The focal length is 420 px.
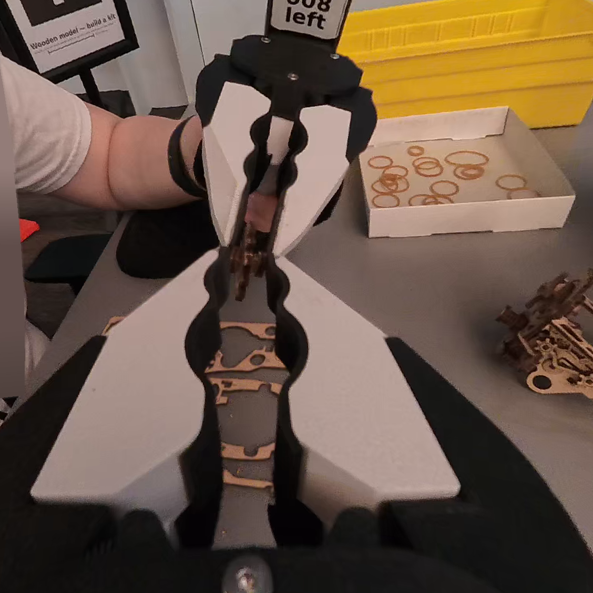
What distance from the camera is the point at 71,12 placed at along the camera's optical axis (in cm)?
73.1

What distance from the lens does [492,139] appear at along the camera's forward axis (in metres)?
0.519

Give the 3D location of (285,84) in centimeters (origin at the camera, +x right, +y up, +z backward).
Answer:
(-0.7, 11.0, -21.7)

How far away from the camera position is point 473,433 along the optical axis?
0.251 feet

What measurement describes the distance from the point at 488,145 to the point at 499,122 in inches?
1.17

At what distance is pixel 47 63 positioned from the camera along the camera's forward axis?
2.407 feet

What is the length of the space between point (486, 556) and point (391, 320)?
28.9 centimetres

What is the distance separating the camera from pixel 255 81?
21.9cm

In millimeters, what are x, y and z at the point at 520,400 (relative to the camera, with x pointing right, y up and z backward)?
(142, -66, -290)

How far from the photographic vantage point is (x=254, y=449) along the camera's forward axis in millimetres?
278

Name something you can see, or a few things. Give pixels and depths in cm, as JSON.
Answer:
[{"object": "cut-out wooden sheet", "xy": [244, 357], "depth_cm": 32.9}, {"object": "yellow bin", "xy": [481, 50], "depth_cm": 45.8}, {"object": "partly built wooden model", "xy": [563, 351], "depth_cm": 27.4}]

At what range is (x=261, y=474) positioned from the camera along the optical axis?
0.266m

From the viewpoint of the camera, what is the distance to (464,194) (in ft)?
1.476

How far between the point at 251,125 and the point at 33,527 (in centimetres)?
17.9
